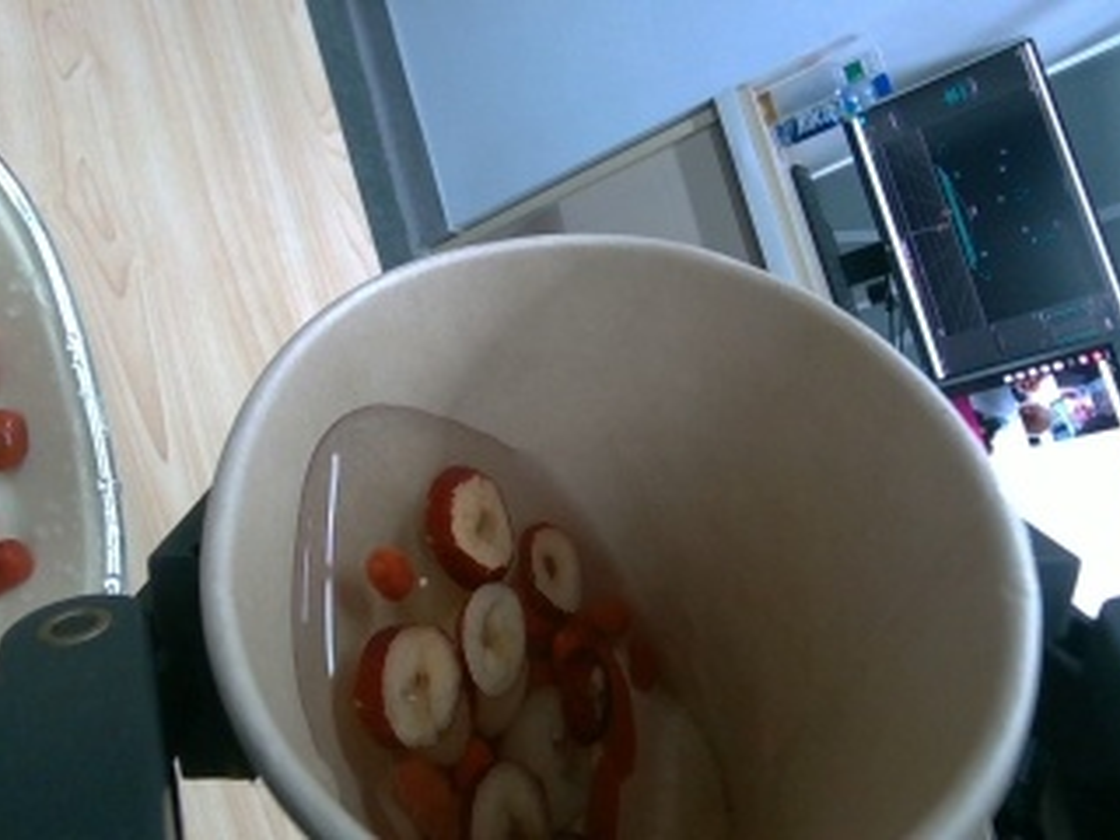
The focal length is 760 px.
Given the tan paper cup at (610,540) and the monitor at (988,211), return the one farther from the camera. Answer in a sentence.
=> In terms of distance to the camera, between the tan paper cup at (610,540) and the monitor at (988,211) the larger belongs to the monitor.
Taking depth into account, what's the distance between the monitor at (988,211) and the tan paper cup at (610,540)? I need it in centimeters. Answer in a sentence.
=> Going straight from the monitor at (988,211) to the tan paper cup at (610,540) covers 171.5 centimeters.
